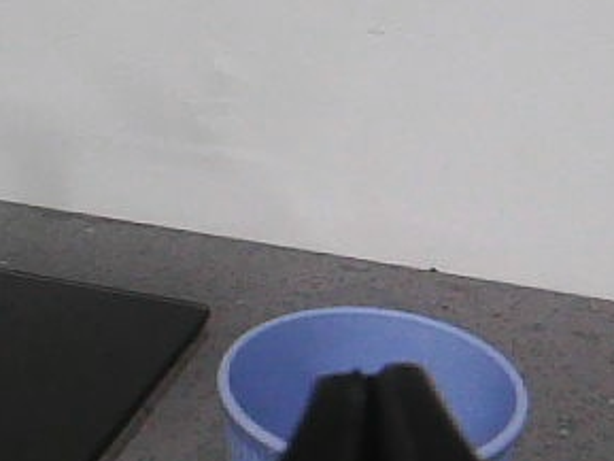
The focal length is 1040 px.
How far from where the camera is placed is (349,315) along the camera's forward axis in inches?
13.04

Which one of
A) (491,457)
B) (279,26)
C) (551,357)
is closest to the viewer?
(491,457)

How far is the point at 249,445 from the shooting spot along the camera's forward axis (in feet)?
0.863

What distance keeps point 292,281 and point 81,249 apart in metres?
0.122

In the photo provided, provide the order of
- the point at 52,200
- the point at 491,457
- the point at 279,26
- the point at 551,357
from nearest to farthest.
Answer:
the point at 491,457
the point at 551,357
the point at 279,26
the point at 52,200

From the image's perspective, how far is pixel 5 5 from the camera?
2.012 feet

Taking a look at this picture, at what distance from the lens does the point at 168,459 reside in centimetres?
42.8

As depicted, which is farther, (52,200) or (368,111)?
(52,200)

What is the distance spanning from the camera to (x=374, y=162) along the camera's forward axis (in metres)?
0.598

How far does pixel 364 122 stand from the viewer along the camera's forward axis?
1.936 feet

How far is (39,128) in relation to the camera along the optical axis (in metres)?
0.639

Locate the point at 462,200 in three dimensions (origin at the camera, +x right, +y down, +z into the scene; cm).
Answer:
(9.0, -1.7, 59.5)

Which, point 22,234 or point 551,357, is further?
point 22,234

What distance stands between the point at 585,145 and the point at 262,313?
0.657ft

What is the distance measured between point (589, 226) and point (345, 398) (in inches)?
20.09

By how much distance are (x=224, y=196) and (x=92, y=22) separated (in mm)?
126

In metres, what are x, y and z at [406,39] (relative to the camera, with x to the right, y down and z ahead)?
(0.055, -0.106, 0.567)

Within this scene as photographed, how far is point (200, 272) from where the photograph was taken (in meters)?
0.584

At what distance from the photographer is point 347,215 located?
614 mm

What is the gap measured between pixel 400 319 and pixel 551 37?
281mm

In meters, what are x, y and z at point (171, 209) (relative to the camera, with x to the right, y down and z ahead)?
(-0.082, -0.013, 0.639)

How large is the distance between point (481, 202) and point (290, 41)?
143 millimetres

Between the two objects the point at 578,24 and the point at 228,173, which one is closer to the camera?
the point at 578,24
